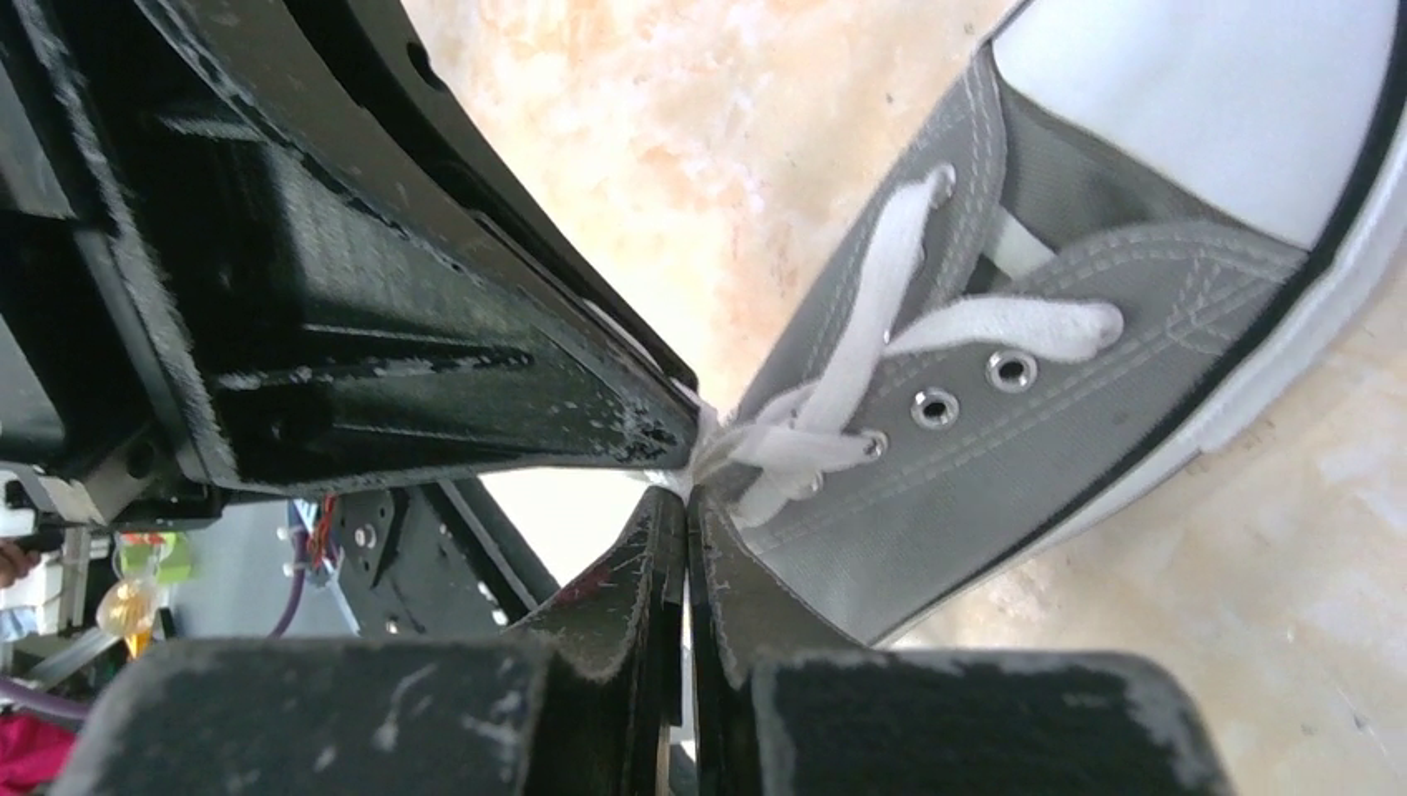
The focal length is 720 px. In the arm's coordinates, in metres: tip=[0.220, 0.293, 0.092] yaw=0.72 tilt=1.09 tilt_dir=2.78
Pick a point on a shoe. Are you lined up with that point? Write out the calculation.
Shoe: at (1110, 257)
Where the gripper would land if lowered vertically: (874, 480)
Offset right in the picture ≈ 0.074 m
Offset up in the picture ≈ 0.046 m
Picture right, in the arm's axes = (cos(yaw), sin(yaw)) = (cos(0.72), sin(0.72)) = (0.752, 0.659)
Picture up, in the arm's axes = (-sin(yaw), cos(yaw)) = (-0.659, 0.752)
Move = offset right × picture right + offset up × picture up = 0.074 × (0.752, 0.659) + 0.046 × (-0.659, 0.752) = (0.025, 0.083) m
Target = tip + move = (0.220, 0.293) + (0.025, 0.083) = (0.245, 0.376) m
Distance to move = √(0.025² + 0.083²) = 0.087 m
Lined up (within 0.02 m)? 0.087 ≥ 0.02, so no
